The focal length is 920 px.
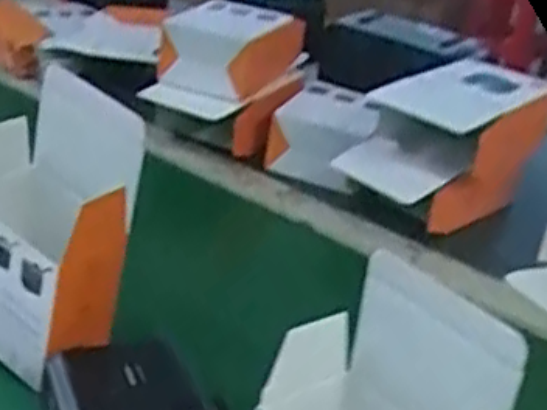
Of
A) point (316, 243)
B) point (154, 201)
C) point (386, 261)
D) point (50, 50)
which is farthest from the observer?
point (50, 50)

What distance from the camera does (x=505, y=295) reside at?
2.577 ft

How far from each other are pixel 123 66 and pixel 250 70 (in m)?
0.217

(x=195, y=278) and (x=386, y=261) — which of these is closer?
(x=386, y=261)

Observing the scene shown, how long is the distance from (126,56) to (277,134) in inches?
11.03

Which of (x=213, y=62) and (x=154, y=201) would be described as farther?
(x=213, y=62)

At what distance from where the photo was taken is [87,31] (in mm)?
1149

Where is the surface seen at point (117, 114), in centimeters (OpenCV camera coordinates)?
(-9.3, -5.4, 54.9)

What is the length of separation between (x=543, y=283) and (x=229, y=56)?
364 mm

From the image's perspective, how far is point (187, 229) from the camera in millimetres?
864

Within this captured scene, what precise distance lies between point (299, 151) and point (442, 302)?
0.512m

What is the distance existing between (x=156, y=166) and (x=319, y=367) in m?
0.379

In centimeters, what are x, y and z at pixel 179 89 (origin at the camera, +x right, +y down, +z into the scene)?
(-9.5, -11.6, 94.1)

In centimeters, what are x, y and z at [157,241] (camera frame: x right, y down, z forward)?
(-10.9, 3.4, 86.4)

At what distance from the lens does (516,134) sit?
0.871m

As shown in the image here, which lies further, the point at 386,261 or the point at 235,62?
the point at 235,62

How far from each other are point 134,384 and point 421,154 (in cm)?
42.4

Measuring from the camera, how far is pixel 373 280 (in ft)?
1.507

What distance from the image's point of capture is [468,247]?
3.141ft

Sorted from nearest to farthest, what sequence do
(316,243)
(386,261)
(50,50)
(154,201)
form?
1. (386,261)
2. (154,201)
3. (316,243)
4. (50,50)

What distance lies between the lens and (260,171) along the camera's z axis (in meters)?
0.941

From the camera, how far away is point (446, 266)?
80.5cm

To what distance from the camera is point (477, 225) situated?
94.9cm
